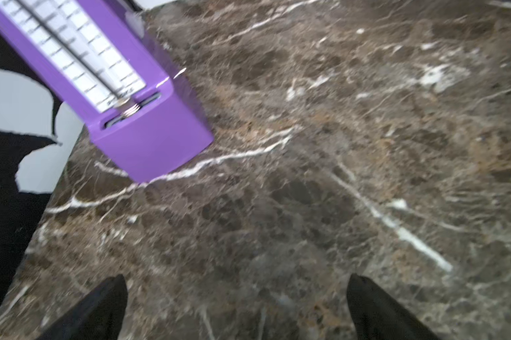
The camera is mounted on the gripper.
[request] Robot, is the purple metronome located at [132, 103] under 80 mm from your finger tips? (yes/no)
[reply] no
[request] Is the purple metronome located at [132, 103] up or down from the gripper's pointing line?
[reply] up
